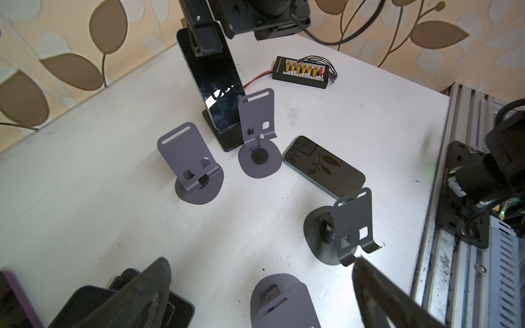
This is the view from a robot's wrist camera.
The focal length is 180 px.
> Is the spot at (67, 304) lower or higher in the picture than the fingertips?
Lower.
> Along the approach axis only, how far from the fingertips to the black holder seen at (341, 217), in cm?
10.6 cm.
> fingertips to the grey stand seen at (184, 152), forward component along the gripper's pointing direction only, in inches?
6.9 in.
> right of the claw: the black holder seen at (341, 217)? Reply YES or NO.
YES.
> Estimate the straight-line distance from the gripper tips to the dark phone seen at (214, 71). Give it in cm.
28.1 cm.
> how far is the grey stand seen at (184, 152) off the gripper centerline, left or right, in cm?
Left 10.8 cm.
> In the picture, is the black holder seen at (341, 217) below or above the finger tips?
Above.
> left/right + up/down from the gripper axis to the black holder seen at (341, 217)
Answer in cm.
Right 9.6 cm and down 6.6 cm.
